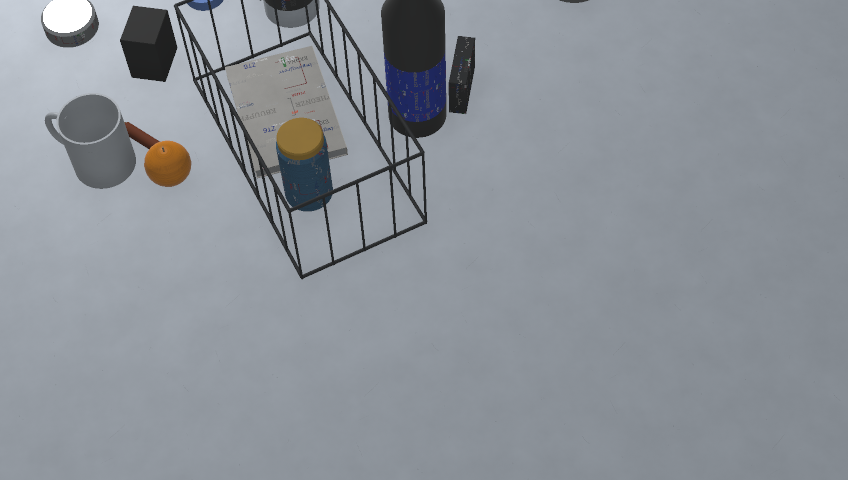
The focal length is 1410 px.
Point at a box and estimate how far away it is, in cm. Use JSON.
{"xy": [461, 75], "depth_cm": 207.7}
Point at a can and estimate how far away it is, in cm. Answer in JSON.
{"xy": [69, 22], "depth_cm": 219.9}
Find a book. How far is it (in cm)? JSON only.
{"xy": [281, 100], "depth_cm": 212.8}
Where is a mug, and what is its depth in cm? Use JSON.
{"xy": [92, 125], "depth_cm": 208.4}
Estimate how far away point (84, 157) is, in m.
2.01
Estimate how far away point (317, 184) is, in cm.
198.7
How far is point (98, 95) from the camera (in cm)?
202.6
